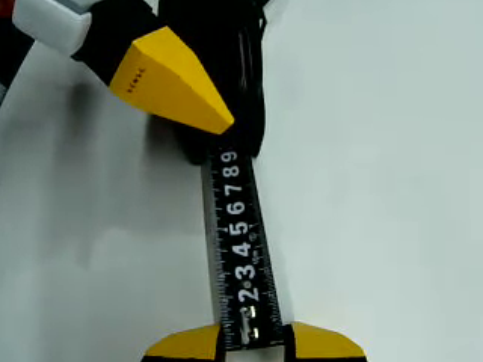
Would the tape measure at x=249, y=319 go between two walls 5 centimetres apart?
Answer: Yes.
